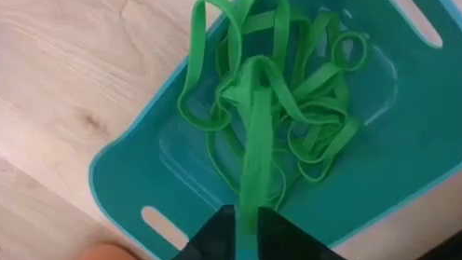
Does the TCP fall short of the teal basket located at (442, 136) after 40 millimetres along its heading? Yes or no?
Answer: No.
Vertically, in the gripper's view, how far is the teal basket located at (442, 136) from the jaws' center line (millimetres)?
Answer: Up: 25 millimetres.
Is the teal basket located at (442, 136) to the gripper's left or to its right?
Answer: Right.
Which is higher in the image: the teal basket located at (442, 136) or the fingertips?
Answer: The teal basket located at (442, 136).
